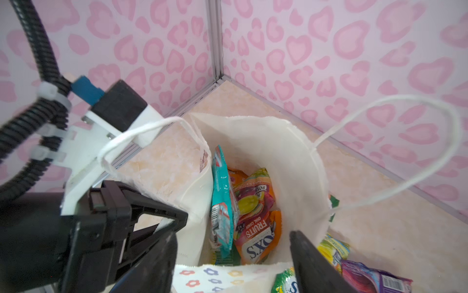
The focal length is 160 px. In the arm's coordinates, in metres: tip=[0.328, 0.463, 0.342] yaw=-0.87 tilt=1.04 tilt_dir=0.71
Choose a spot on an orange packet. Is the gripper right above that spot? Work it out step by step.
Orange packet: pixel (258, 228)
Going straight down, the gripper lands at: (232, 254)
Gap right in the image ~ 0.047 m
Gap up in the image ~ 0.036 m
Image right, in the arm's axes = (cos(yaw), sin(yaw)) = (cos(-0.87), sin(-0.87)) = (0.645, -0.764)
Image up, in the arm's axes = (-sin(yaw), cos(yaw)) = (0.764, 0.645)
Move = gap right * image right + gap up * image up = 0.047 * (0.645, -0.764) + 0.036 * (0.764, 0.645) = (0.058, -0.013) m
New position = tip + move = (0.328, 0.463) + (0.058, -0.013) = (0.386, 0.450) m
Length of the move = sqrt(0.058**2 + (-0.013)**2) = 0.059 m
Lined up (within 0.02 m)? 0.059 >= 0.02, so no
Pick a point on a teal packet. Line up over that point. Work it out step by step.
Teal packet: pixel (223, 203)
Going straight down, the gripper lands at: (232, 254)
Gap right in the image ~ -0.011 m
Gap up in the image ~ 0.052 m
Image right, in the arm's axes = (cos(yaw), sin(yaw)) = (cos(-0.87), sin(-0.87)) = (0.645, -0.764)
Image up, in the arm's axes = (-sin(yaw), cos(yaw)) = (0.764, 0.645)
Move = gap right * image right + gap up * image up = -0.011 * (0.645, -0.764) + 0.052 * (0.764, 0.645) = (0.033, 0.042) m
New position = tip + move = (0.328, 0.463) + (0.033, 0.042) = (0.361, 0.505) m
Length of the move = sqrt(0.033**2 + 0.042**2) = 0.053 m
Lined up before moving (within 0.02 m)? 0.053 >= 0.02, so no
